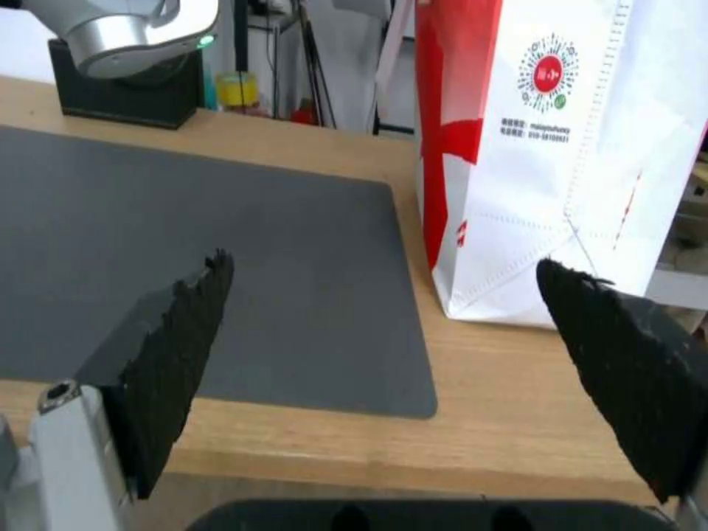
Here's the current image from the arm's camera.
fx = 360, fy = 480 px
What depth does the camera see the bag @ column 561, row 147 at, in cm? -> 33.0 cm
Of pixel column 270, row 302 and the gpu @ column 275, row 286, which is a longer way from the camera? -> not in frame
